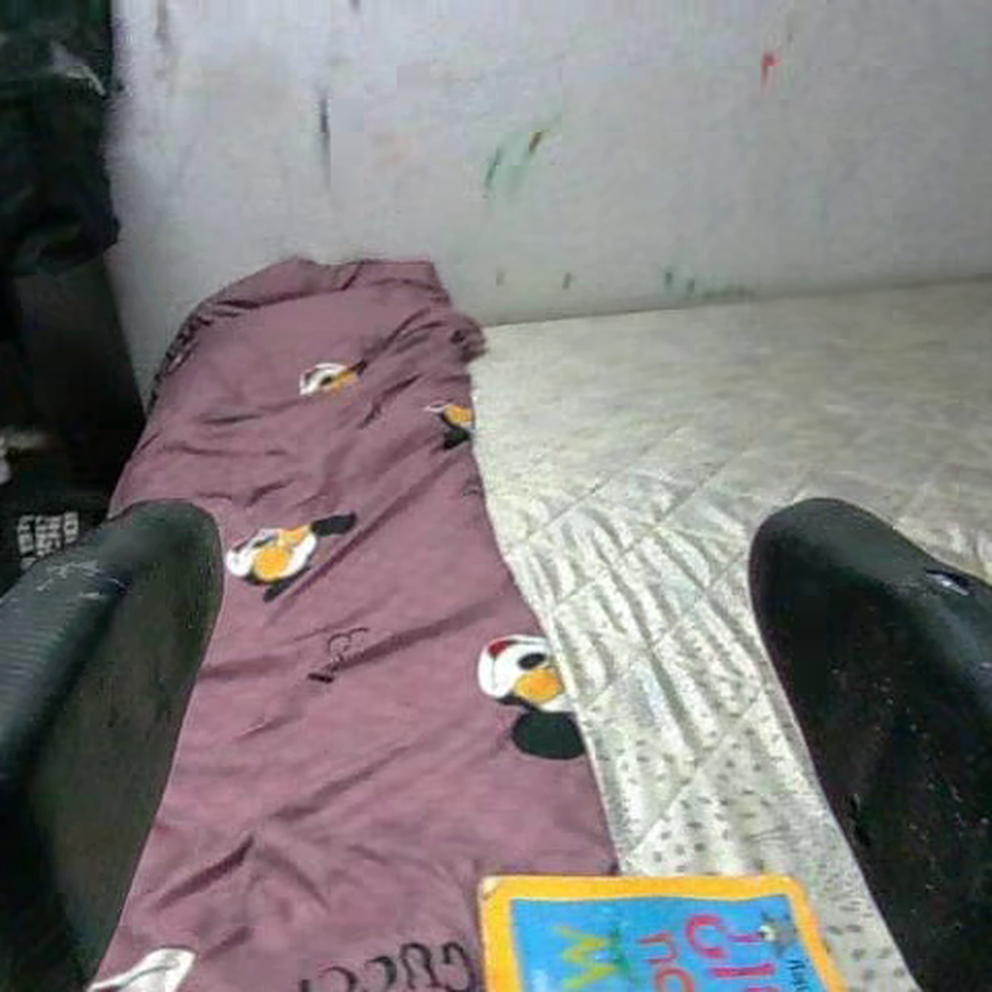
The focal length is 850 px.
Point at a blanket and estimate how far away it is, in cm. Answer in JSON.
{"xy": [350, 685], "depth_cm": 62.5}
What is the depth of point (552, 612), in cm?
71.6
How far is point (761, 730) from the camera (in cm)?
57.7
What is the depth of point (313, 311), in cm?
127.4
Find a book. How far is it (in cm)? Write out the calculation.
Pixel: (658, 937)
Edge pixels: (482, 933), (821, 933)
Span in the image = 821 - 482 = 339 px
Physical span ≈ 17.7 cm
Depth = focal length · physical span / span in the image = 850 · 17.7 / 339 = 44.4 cm
